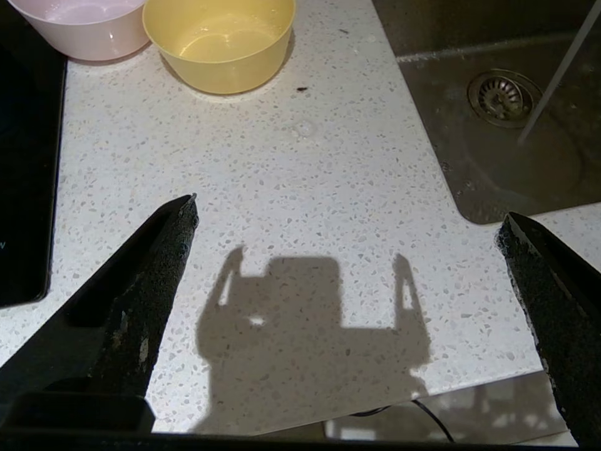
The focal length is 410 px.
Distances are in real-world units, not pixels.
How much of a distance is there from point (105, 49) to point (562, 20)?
674 millimetres

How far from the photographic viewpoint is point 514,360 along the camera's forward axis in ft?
0.815

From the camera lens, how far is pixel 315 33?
15.40 inches

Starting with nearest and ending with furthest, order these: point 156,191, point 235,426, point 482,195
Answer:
1. point 235,426
2. point 156,191
3. point 482,195

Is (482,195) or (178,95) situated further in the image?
(482,195)

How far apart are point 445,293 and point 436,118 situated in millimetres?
403

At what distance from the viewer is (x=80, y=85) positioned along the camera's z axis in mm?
368

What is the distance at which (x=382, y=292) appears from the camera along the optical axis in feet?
0.892

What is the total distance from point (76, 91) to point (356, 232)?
0.279 meters

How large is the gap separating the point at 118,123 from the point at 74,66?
0.083 meters

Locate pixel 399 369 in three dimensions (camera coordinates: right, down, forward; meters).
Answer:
(0.061, 0.090, 0.249)

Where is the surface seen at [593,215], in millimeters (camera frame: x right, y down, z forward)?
(221, -8, 298)

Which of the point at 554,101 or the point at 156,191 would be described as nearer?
the point at 156,191

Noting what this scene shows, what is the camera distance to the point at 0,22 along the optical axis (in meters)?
0.400

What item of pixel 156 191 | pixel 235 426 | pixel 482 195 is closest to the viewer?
pixel 235 426

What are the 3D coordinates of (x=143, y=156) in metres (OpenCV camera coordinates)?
(-0.127, -0.056, 0.333)

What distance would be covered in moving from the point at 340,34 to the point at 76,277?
309 millimetres

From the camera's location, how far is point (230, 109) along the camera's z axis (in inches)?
13.78

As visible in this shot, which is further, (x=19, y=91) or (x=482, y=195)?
(x=482, y=195)

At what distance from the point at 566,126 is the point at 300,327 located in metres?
0.550

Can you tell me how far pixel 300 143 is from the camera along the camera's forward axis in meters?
0.331

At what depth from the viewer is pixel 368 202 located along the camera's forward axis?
30.4cm

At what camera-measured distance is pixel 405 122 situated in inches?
13.09
